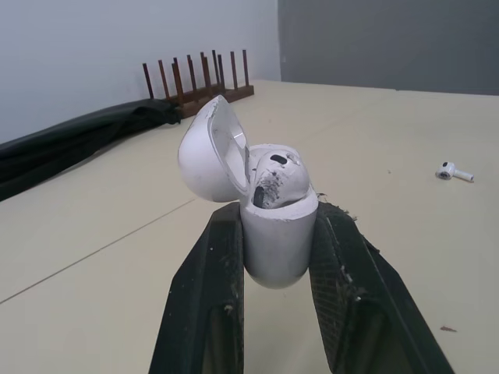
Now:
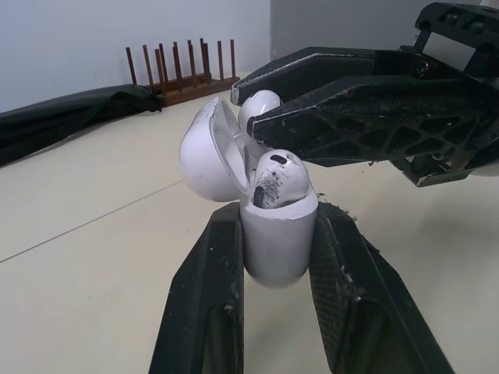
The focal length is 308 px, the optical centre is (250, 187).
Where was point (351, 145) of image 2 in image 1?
moved
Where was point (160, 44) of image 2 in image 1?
[174, 57]
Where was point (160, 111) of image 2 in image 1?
[179, 122]
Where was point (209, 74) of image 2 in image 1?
[223, 84]
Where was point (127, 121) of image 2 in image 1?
[148, 135]
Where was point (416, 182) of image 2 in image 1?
moved
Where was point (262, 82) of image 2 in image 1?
moved
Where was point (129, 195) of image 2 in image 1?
[158, 207]
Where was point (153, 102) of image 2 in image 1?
[172, 114]
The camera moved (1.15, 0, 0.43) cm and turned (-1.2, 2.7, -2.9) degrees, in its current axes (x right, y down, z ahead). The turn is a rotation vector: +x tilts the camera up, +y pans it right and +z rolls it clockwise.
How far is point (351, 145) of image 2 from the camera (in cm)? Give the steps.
Same point in image 1: it moved, so can't triangulate
Estimated depth ≈ 9.7 cm
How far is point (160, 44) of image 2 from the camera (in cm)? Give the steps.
Same point in image 1: (174, 57)
Lens distortion: small
Corrected for the turn = (174, 57) rotated by (1.2, -2.7, 2.9) degrees = (165, 44)
Shift in x = 165 - 160 = 5 px, too small to triangulate
Estimated depth ≈ 64.0 cm
